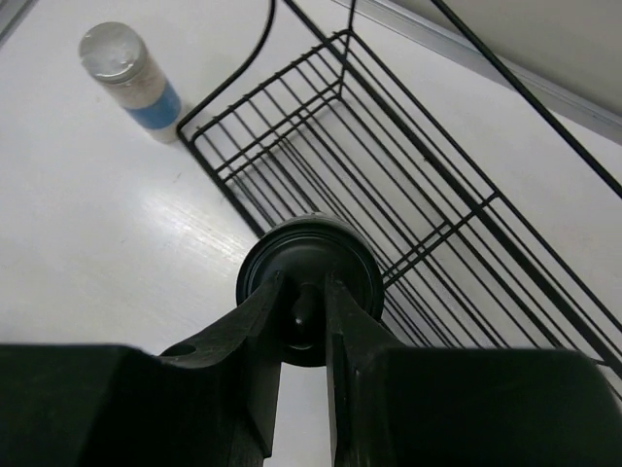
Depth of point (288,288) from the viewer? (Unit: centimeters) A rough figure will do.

Close to 12 centimeters.

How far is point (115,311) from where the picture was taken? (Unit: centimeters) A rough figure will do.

45 centimeters, roughly.

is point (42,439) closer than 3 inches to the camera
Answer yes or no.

Yes.

